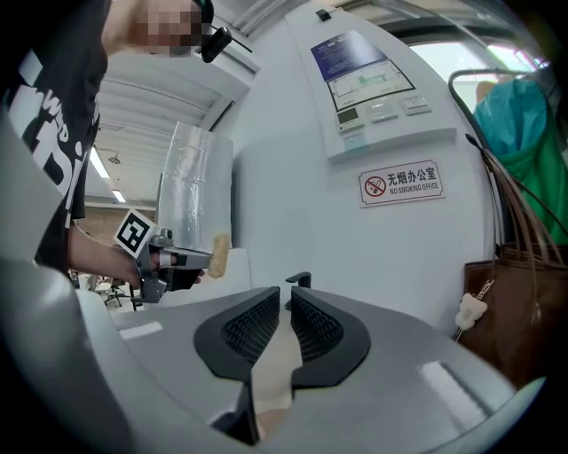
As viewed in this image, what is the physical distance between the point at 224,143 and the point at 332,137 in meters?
0.652

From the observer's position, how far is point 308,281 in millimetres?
375

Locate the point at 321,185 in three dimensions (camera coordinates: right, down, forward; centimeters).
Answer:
(13.6, -14.1, 47.1)

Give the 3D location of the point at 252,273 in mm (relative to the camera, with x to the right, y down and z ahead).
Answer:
(-171, 265, 681)

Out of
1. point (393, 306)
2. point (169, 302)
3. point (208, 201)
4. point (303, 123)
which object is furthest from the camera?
point (208, 201)

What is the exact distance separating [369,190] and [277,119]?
616 millimetres

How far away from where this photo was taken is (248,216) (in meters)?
0.717

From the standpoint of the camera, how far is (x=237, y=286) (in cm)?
61.5

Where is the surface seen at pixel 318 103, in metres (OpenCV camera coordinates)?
(0.139, -0.502, 0.435)

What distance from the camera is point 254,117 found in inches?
30.30

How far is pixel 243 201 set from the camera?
75.8cm

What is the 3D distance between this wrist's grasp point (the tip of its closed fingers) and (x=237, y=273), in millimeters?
605

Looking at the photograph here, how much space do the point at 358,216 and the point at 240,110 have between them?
127.5 cm

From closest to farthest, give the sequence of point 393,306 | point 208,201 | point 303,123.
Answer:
point 393,306
point 303,123
point 208,201

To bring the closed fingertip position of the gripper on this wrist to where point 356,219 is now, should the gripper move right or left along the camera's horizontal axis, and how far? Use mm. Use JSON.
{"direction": "right", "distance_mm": 233}

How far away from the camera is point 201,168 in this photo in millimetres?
598

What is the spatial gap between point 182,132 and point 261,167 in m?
0.471

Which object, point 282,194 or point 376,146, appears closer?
point 376,146

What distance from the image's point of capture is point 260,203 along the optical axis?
2.179ft

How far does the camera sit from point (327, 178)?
0.458 m

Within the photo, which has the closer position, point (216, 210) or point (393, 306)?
point (393, 306)

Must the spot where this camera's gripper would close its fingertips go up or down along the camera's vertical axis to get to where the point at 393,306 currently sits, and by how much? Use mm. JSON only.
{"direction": "down", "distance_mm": 189}

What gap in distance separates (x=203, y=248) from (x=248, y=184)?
0.419 meters

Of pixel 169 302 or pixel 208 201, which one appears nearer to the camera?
pixel 169 302

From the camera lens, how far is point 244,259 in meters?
0.677

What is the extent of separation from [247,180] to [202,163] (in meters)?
0.262

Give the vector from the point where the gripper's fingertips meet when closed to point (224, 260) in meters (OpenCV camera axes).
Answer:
(-0.102, 0.012, 0.118)
